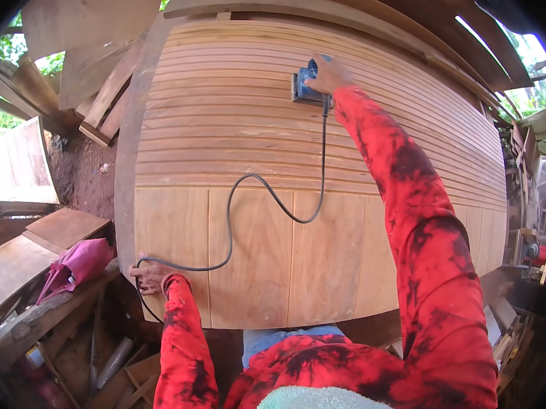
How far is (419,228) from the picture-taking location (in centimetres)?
18.5

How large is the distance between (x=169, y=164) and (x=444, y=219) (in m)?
0.565

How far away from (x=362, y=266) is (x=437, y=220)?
43.4 centimetres

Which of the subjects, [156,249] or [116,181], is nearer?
[156,249]

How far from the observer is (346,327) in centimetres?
145.5

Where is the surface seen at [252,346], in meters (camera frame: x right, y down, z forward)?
(-0.061, 0.441, 0.543)

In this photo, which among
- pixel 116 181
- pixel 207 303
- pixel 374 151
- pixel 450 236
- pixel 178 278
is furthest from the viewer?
pixel 116 181

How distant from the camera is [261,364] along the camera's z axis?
424mm

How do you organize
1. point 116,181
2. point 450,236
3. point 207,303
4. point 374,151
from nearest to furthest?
point 450,236, point 374,151, point 207,303, point 116,181

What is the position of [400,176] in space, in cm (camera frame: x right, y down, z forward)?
(16.2, -3.8, 23.0)

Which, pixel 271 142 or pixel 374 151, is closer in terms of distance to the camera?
pixel 374 151

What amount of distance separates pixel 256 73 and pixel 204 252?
52.9 centimetres

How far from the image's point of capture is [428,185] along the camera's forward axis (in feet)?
0.637

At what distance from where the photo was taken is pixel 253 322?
51.0 cm

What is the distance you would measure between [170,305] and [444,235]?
18.43 inches

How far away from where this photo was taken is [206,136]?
50.7cm

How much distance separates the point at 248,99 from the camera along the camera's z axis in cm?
52.7

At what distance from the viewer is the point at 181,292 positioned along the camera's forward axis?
0.402m

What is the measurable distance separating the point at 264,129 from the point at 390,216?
0.392 meters

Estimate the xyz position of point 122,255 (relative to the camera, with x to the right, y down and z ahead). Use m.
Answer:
(-0.499, 0.162, 0.548)

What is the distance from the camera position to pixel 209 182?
503mm

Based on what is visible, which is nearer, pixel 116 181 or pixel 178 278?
pixel 178 278

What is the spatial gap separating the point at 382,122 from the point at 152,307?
26.82 inches
